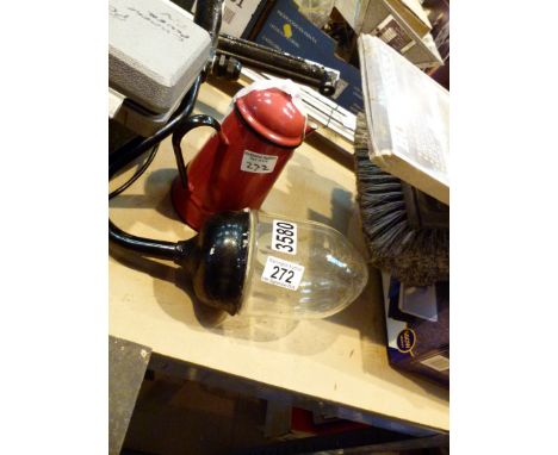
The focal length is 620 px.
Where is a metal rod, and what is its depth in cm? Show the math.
Position in the image: (279, 63)
Edge pixels: (217, 41), (336, 82)
Apparent span = √((336 - 217)² + (82 - 41)²) = 126 px
Actual span ≈ 20.4 cm
Depth = focal length · actual span / apparent span = 620 · 20.4 / 126 = 100.4 cm
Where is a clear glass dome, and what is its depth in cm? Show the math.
Position in the image: (299, 269)
Edge pixels: (248, 260), (366, 281)
Apparent span = √((366 - 248)² + (281 - 260)²) = 120 px
Actual span ≈ 18.1 cm
Depth = focal length · actual span / apparent span = 620 · 18.1 / 120 = 93.5 cm
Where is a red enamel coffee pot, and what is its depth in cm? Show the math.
Position in the image: (237, 155)
Edge pixels: (179, 213), (292, 101)
Apparent span = √((292 - 179)² + (213 - 101)²) = 159 px
Actual span ≈ 23.0 cm
Depth = focal length · actual span / apparent span = 620 · 23.0 / 159 = 89.7 cm
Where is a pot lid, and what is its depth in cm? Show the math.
Position in the image: (273, 116)
Edge pixels: (242, 97), (303, 137)
Apparent span = √((303 - 242)² + (137 - 97)²) = 73 px
Actual span ≈ 10.1 cm
Depth = focal length · actual span / apparent span = 620 · 10.1 / 73 = 85.8 cm
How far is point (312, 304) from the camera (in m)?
0.96
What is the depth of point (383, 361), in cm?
97.7
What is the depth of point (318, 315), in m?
0.97
